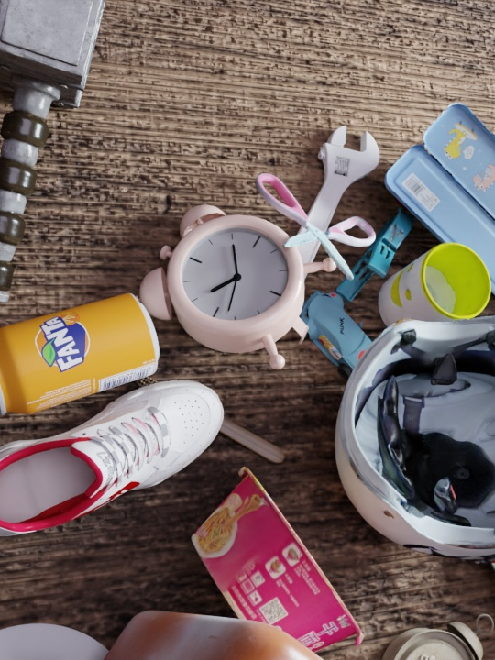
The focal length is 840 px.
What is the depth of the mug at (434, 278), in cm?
90.3
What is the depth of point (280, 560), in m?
0.701
